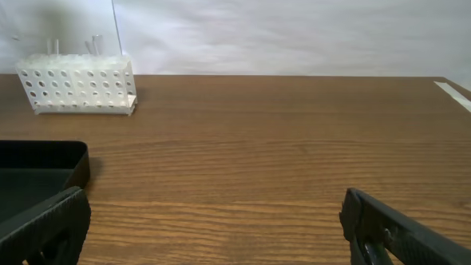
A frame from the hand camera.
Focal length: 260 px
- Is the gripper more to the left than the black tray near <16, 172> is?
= no
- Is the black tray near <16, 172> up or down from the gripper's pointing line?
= down
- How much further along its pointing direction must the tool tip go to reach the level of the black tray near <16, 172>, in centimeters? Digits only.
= 19.4
